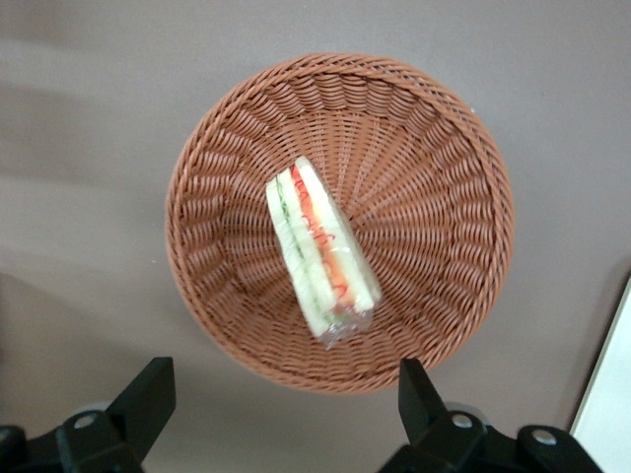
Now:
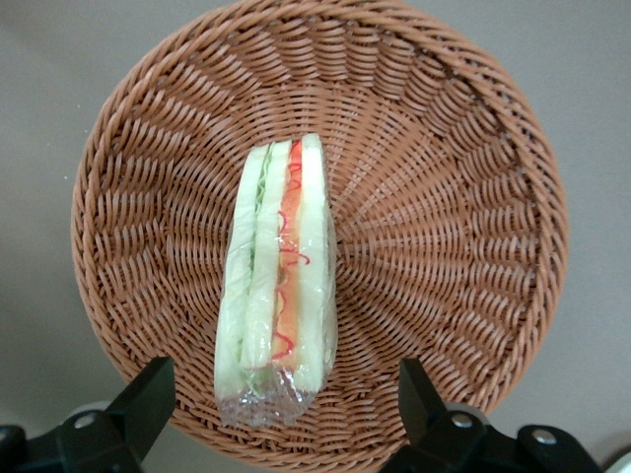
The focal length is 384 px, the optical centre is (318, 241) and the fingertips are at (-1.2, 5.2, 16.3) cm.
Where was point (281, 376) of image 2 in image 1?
[347, 308]
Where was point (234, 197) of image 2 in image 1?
[269, 221]
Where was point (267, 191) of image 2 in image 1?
[290, 206]
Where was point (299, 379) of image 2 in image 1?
[358, 305]
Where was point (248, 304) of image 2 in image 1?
[310, 276]
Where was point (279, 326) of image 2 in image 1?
[333, 281]
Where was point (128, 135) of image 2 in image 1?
[188, 214]
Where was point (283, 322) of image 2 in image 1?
[334, 277]
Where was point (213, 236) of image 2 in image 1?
[266, 253]
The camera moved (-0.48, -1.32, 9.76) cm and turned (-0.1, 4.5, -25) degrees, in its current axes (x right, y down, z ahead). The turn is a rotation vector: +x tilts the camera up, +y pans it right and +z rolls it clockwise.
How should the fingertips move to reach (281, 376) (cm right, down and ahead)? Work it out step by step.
In image 1: (347, 308)
Lens distortion: small
With the camera's turn undone = (347, 308) rotated by (0.1, -4.5, 25) degrees = (287, 307)
Shift in y = 307 - 376 = -69 px
Pixels from centre = 307 - 241 = 66 px
Depth = (focal length * move down - pixels from centre * move ahead) / shift = (384 * (-1.32) - 66 * 9.76) / (-69) = (-506.88 - 644.16) / (-69) = -1151.04 / (-69) = 16.7 cm
Right of the camera = (x - centre x) * depth / focal length = (281 - 318) * 16.7 / 384 = -1.6 cm
Down from the camera = (y - centre y) * depth / focal length = (376 - 241) * 16.7 / 384 = 5.9 cm
Offset = (right, down, depth) - fingertips = (-1.6, 5.9, 16.7) - (-1.2, 5.2, 16.3) = (-0.4, 0.7, 0.4) cm
Would closing now pinch that exact spot? yes
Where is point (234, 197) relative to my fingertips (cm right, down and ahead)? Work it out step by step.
In image 1: (269, 221)
Lens distortion: small
With the camera's turn undone = (269, 221) rotated by (0.1, -4.5, 25) degrees = (252, 195)
Shift in x = 252 - 234 = 18 px
Pixels from centre = 252 - 318 = -66 px
Depth = (focal length * move right - pixels from centre * move ahead) / shift = (384 * (-0.48) - (-66) * 9.76) / 18 = (-184.32 - (-644.16)) / 18 = 459.84 / 18 = 25.5 cm
Right of the camera = (x - centre x) * depth / focal length = (234 - 318) * 25.5 / 384 = -5.6 cm
Down from the camera = (y - centre y) * depth / focal length = (197 - 241) * 25.5 / 384 = -2.9 cm
Offset = (right, down, depth) - fingertips = (-5.6, -2.9, 25.5) - (-1.2, 5.2, 16.3) = (-4.4, -8.1, 9.2) cm
Would closing now pinch that exact spot? no
